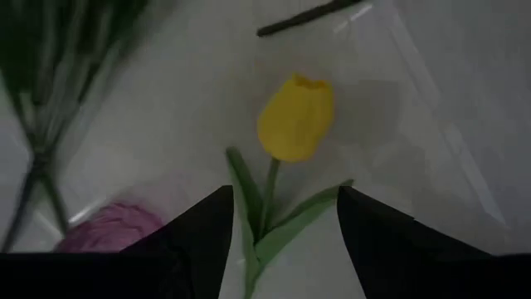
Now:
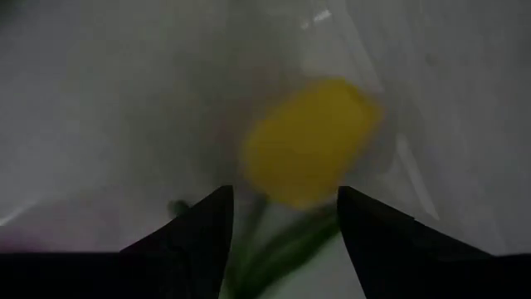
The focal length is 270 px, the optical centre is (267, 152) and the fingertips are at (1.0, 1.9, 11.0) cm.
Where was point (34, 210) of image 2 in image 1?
[136, 184]
